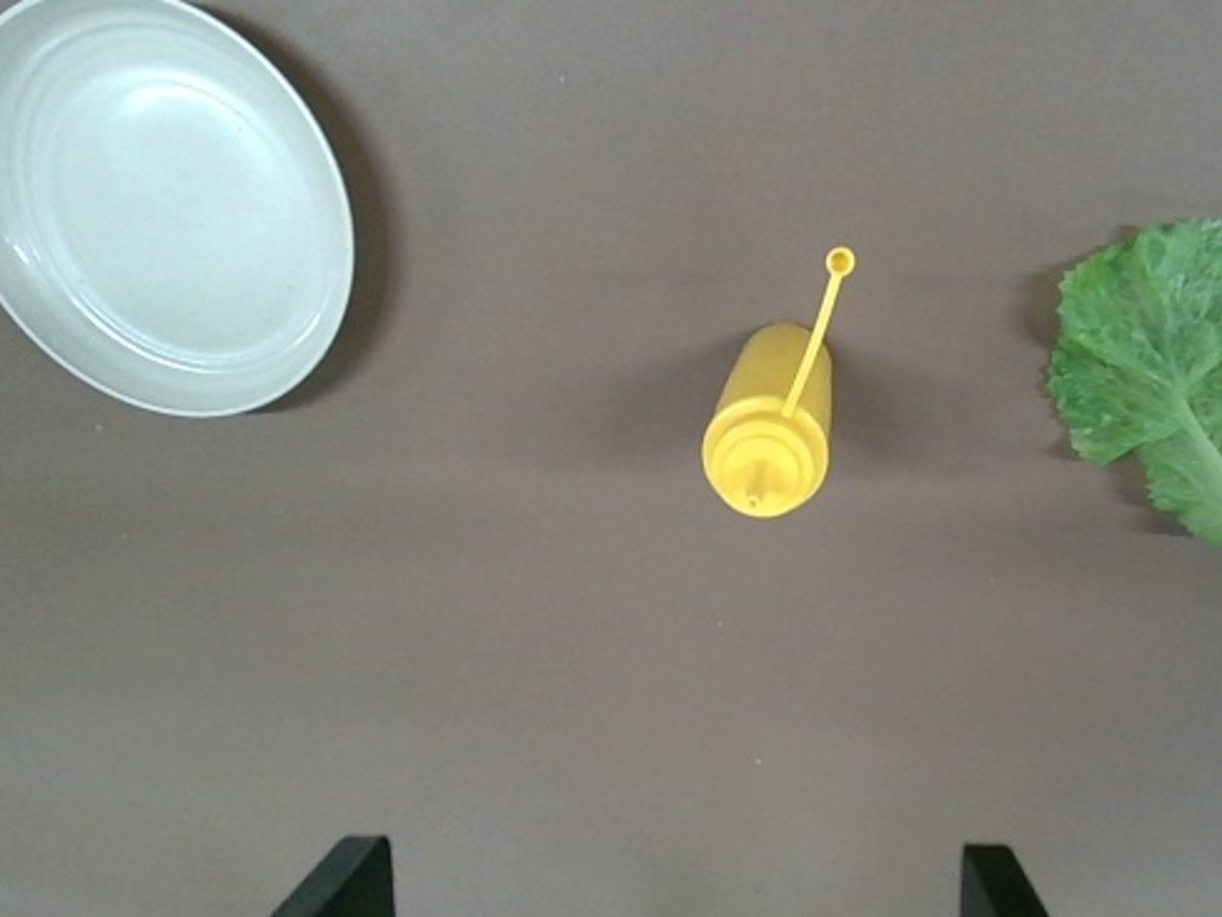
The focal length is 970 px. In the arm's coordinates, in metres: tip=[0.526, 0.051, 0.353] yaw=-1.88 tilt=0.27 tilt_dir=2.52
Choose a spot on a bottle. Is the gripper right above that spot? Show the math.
Bottle: pixel (770, 422)
Where the gripper would land: (760, 478)
Offset right in the image ~ 0.003 m
Offset up in the image ~ 0.020 m
Image right, in the arm's axes = (cos(yaw), sin(yaw)) = (cos(-1.88), sin(-1.88)) = (-0.304, -0.953)
Image up, in the arm's axes = (-sin(yaw), cos(yaw)) = (0.953, -0.304)
Move = offset right * image right + offset up * image up = 0.003 * (-0.304, -0.953) + 0.020 * (0.953, -0.304) = (0.018, -0.009) m
Goal = tip + move = (0.526, 0.051) + (0.018, -0.009) = (0.544, 0.042) m
Distance to move = sqrt(0.018**2 + (-0.009)**2) = 0.02012 m
Lined up (within 0.02 m)? 0.02012 >= 0.02, so no
